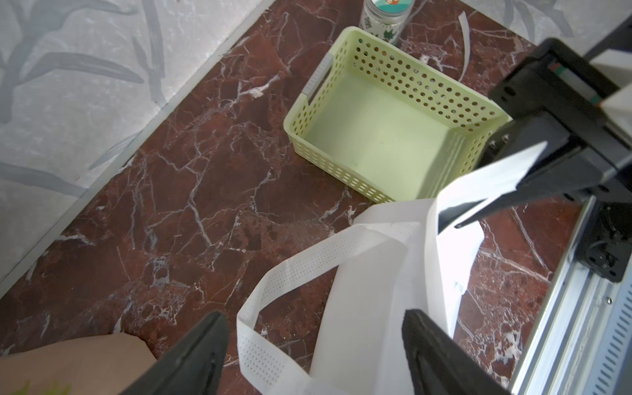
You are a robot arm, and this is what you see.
less depth (the spot at <365, 173> vs the spot at <101, 366>) - The spot at <101, 366>.
distance from the spot at <66, 154> to the spot at <365, 173> - 0.485 meters.
distance camera to the spot at <62, 159> - 0.346 meters.
lens-to-spot at <66, 154> distance - 0.347 meters.
the spot at <399, 332>-the spot at <168, 262> closer to camera - The spot at <399, 332>.
estimated depth of the spot at <408, 141> - 0.410 meters.
